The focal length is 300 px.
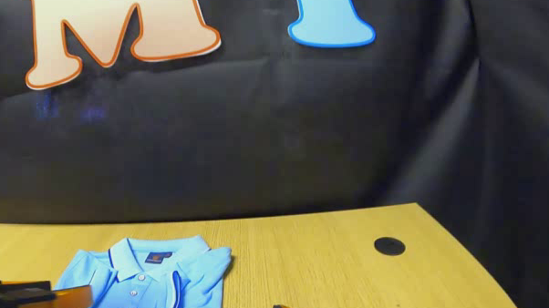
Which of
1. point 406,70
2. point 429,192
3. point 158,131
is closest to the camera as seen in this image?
point 158,131

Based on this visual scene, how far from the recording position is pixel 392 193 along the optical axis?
0.627 meters

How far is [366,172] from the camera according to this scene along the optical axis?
0.585 meters

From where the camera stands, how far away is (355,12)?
19.08 inches

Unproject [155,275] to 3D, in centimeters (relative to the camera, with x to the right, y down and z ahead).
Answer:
(-16.1, 19.4, 35.0)

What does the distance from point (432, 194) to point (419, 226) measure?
0.198 meters

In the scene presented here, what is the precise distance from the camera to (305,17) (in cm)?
47.2

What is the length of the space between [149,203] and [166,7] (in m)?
0.408

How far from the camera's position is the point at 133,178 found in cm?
47.7

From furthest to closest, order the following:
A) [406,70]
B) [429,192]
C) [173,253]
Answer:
[429,192]
[406,70]
[173,253]

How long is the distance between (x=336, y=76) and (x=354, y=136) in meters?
0.131

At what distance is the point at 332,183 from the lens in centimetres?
57.2

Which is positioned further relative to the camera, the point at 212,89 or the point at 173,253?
the point at 212,89

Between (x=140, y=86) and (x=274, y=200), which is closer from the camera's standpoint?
(x=140, y=86)

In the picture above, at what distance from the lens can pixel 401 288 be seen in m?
0.331

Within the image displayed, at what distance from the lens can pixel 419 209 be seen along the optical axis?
21.64 inches

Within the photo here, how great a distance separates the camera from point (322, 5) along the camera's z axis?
0.472m

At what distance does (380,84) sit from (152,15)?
429mm

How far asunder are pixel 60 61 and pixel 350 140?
0.546m

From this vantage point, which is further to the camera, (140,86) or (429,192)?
(429,192)

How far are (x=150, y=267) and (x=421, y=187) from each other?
0.609m

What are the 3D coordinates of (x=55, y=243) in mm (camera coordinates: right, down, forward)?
(-400, 184, 403)

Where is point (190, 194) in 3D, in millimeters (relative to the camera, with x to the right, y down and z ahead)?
(-153, 84, 512)
